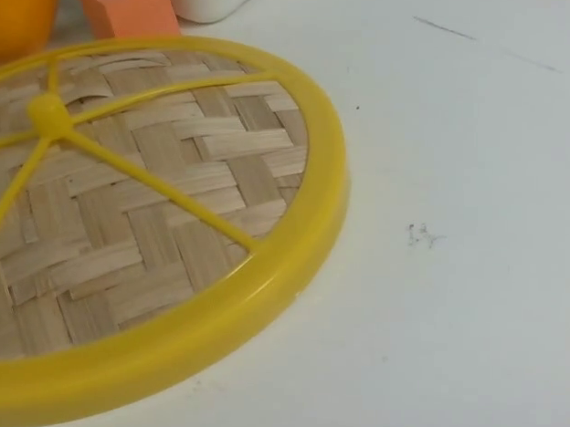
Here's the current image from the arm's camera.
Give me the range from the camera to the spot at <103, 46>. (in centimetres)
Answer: 42.2 cm
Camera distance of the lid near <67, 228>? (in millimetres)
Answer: 308 mm
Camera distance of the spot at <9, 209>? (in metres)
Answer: 0.318 m
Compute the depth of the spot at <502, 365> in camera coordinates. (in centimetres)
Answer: 26.7 cm
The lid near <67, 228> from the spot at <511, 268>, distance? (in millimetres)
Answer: 162 mm
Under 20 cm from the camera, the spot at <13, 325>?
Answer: no
